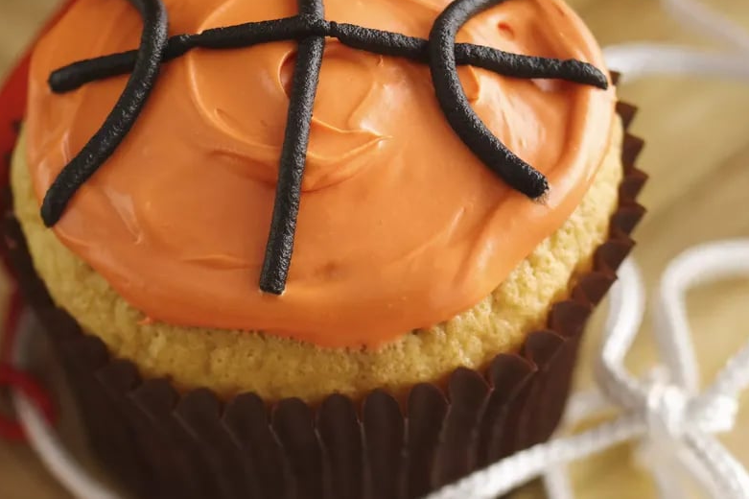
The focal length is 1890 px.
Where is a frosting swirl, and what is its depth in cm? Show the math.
Position in the image: (362, 136)
Edge pixels: (30, 159), (610, 108)
Apparent size = sqrt((610 - 30)**2 + (159 - 108)**2) = 582 px
Physical size ~ 6.4 cm
Distance = focal length * physical size / apparent size = 1890 * 6.4 / 582 = 20.8 cm
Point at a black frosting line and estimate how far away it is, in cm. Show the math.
Position in the image: (307, 79)
Edge pixels: (54, 87), (597, 69)
Apparent size = sqrt((597 - 54)**2 + (87 - 69)**2) = 543 px
Physical size ~ 6.0 cm
Distance = focal length * physical size / apparent size = 1890 * 6.0 / 543 = 20.9 cm
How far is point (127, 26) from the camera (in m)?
0.22
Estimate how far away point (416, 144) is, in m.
0.20
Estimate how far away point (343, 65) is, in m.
0.21
